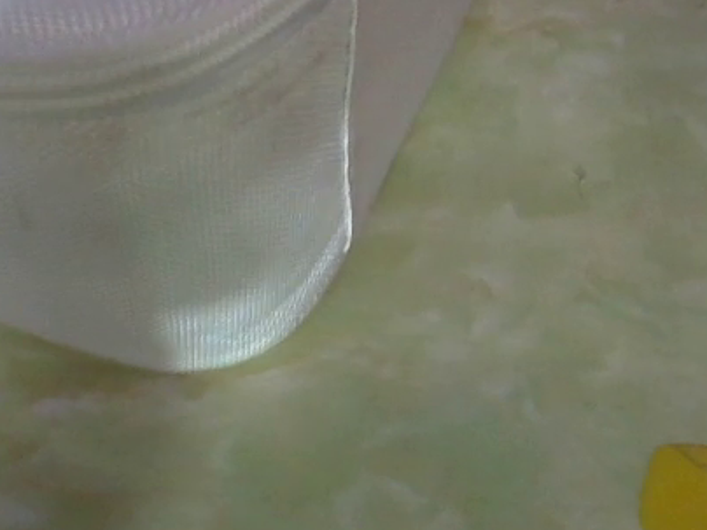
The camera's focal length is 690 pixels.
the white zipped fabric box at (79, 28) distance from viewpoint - 91 mm.
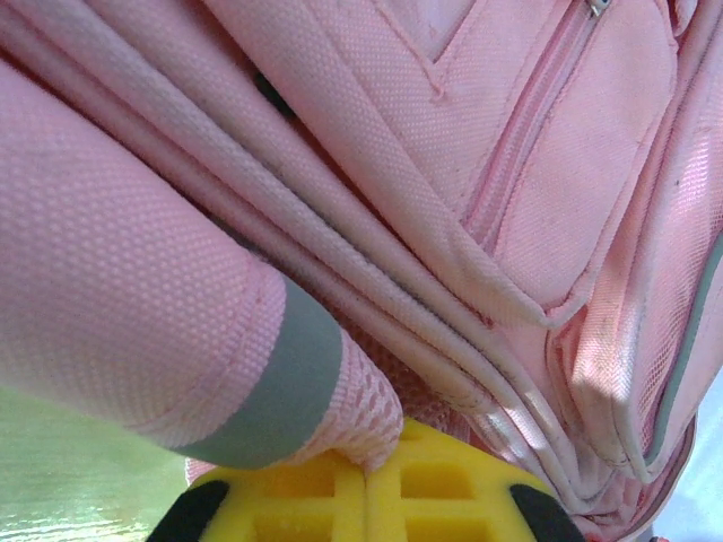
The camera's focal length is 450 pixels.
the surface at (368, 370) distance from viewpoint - 63 mm.
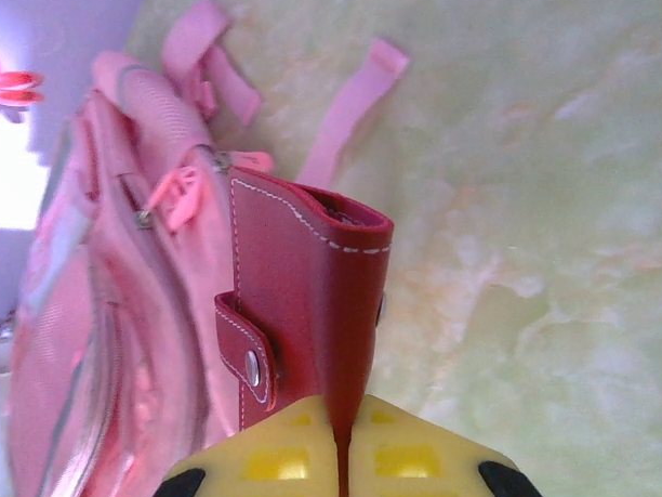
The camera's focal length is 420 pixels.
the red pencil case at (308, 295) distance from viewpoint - 88 mm.
